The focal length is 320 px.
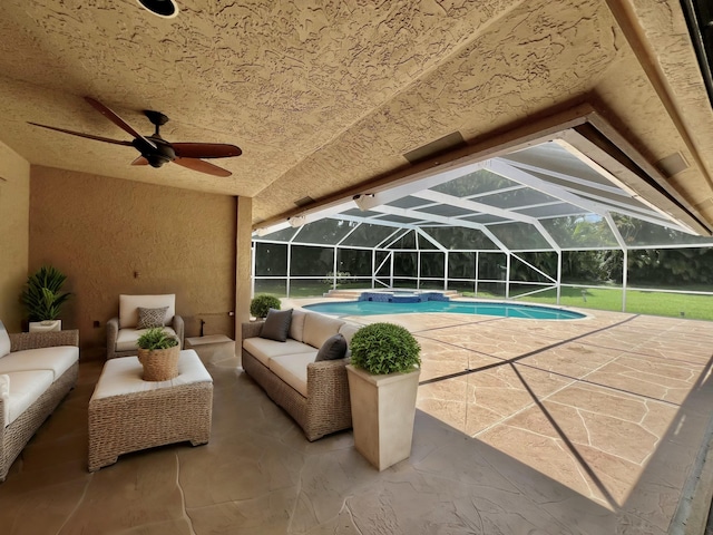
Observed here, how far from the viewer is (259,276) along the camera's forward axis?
12.4 metres

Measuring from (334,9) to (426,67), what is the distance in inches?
29.0

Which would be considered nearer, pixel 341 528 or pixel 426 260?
pixel 341 528

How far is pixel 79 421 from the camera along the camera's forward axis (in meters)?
3.04

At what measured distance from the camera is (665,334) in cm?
745

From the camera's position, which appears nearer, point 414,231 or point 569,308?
point 569,308

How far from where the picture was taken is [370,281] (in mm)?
16625

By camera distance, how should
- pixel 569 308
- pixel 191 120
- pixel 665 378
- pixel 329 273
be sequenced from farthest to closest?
pixel 329 273 → pixel 569 308 → pixel 665 378 → pixel 191 120

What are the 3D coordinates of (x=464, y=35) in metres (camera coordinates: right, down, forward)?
(0.61, -1.32, 1.83)

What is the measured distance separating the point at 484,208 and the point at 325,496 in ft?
30.0

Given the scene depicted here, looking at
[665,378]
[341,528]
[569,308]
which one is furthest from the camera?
[569,308]

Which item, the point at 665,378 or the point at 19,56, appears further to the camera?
the point at 665,378

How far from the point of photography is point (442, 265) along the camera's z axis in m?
16.6

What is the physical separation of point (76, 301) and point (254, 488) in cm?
452

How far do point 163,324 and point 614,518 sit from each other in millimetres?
5422

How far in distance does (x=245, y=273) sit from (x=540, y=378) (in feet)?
16.8

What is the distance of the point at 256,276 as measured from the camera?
40.5ft

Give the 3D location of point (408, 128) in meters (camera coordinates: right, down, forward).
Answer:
(0.49, -1.31, 3.02)

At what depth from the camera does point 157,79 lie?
2320 mm

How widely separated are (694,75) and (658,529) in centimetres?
268

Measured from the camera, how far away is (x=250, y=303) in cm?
602

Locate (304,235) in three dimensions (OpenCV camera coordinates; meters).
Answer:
(-2.11, -1.29, 13.05)

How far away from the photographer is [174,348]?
2.87 meters
